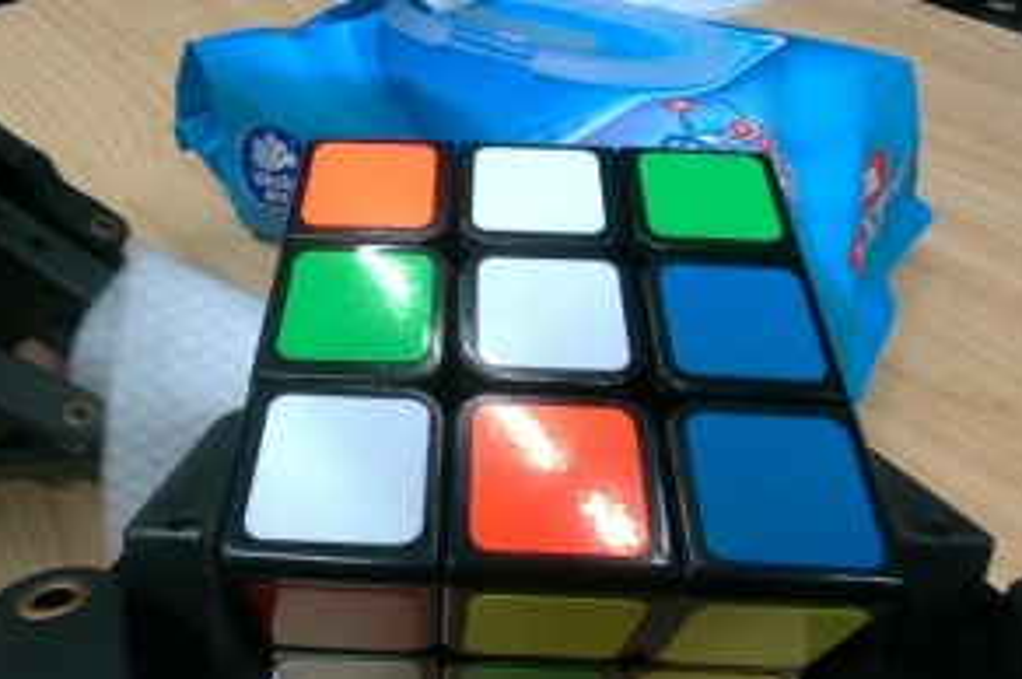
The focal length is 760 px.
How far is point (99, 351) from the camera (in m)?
0.133
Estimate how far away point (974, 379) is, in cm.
22.7
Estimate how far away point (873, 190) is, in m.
0.200
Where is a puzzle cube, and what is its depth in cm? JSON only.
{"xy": [540, 435], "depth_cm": 6.0}
